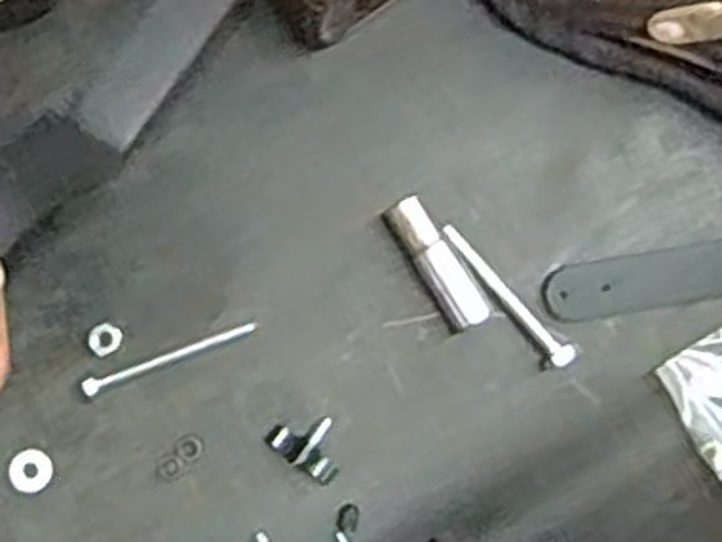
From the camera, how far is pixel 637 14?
578mm

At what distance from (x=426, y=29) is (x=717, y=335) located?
23.4 cm

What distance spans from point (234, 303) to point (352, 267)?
0.222 ft

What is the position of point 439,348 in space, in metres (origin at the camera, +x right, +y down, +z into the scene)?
(0.043, 0.042, 0.607)

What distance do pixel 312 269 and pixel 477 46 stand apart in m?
0.159

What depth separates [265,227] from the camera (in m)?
0.611

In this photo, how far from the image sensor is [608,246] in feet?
2.027

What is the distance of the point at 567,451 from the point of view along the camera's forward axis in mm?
605

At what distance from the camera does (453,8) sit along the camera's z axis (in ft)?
2.040

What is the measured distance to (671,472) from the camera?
602mm

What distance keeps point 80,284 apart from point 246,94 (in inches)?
5.50

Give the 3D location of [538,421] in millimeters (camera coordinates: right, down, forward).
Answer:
(96, 81, 607)

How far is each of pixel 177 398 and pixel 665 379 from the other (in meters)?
0.265

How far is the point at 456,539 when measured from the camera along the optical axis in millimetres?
596

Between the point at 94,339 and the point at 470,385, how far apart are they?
0.206 meters

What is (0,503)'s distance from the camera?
1.907ft

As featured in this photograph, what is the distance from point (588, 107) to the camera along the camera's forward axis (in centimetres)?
62.8

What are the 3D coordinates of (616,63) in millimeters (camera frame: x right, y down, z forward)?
(143, -116, 613)
